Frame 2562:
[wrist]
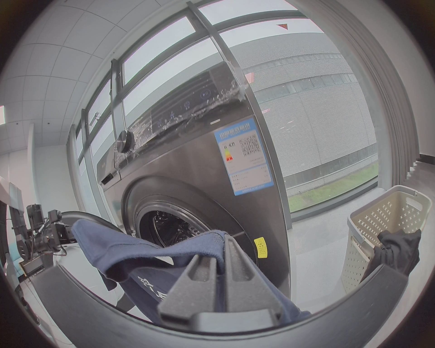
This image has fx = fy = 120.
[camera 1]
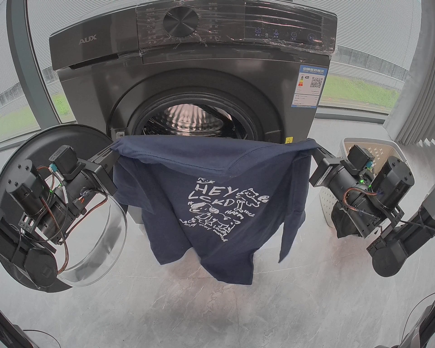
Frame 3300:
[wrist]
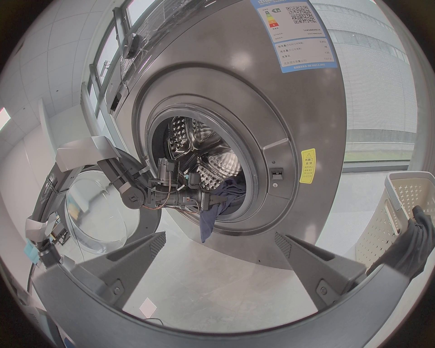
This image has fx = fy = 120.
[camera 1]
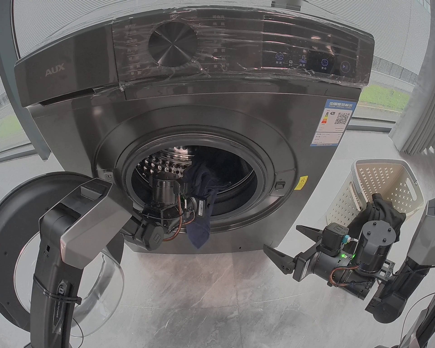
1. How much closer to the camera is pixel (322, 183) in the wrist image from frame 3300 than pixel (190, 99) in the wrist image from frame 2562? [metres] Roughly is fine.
0.04 m
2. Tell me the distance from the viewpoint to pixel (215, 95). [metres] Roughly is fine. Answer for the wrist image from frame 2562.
0.17 m
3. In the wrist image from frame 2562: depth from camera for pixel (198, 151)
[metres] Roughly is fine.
0.20 m
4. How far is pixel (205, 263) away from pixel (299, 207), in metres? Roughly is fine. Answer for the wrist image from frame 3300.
0.54 m
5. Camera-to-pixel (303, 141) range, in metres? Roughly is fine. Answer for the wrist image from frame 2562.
0.76 m
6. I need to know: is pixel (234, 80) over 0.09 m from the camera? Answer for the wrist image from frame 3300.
Yep
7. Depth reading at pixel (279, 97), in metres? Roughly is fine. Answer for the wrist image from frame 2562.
0.75 m
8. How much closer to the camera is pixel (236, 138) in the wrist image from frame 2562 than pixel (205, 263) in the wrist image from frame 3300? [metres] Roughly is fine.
0.32 m
